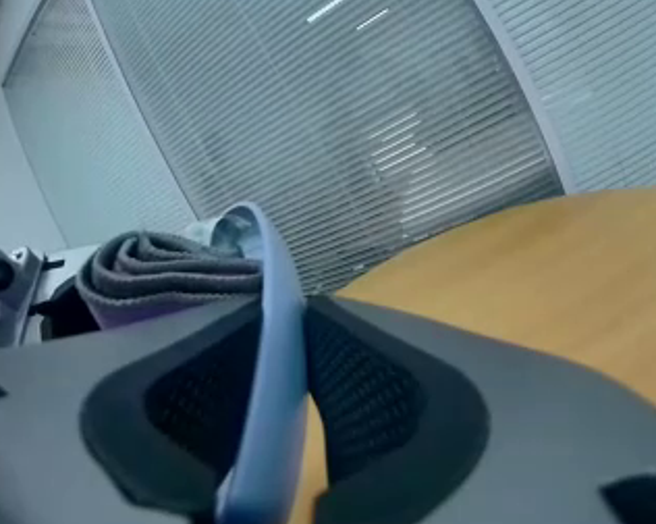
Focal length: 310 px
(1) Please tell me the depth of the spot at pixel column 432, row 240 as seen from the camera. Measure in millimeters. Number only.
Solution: 830
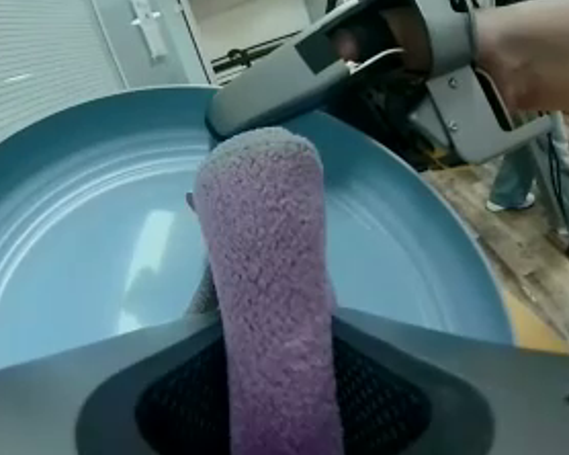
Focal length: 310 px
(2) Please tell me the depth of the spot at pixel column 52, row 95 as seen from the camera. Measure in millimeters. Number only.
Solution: 856
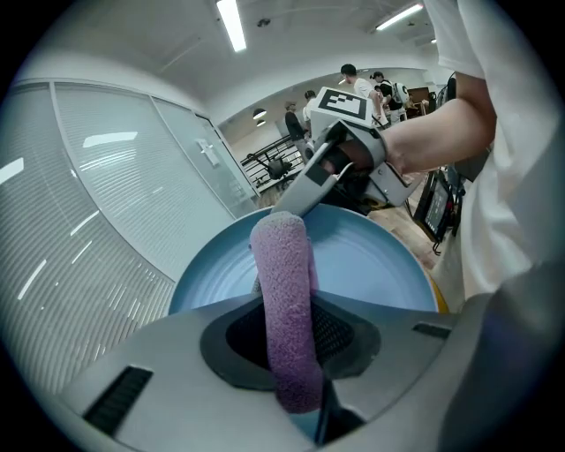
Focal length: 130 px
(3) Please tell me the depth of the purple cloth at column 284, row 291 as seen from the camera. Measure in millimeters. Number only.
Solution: 76
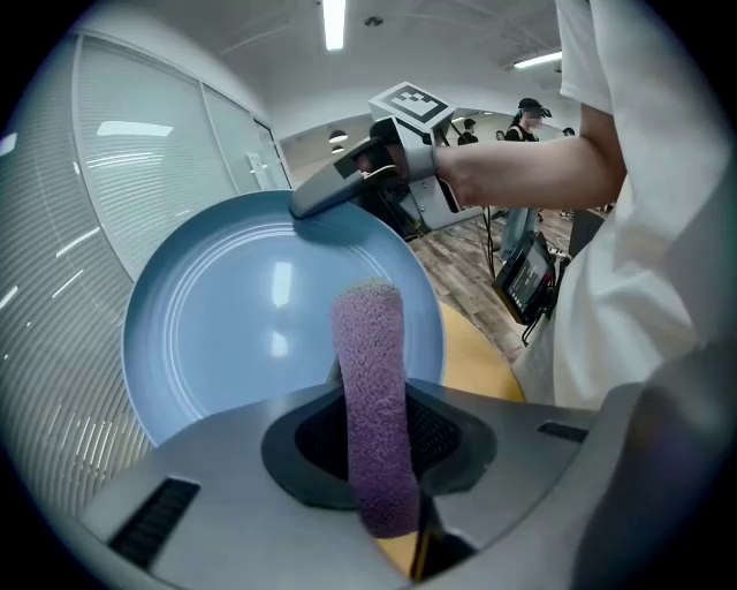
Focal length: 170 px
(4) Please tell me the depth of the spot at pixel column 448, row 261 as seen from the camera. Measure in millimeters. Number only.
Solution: 1997
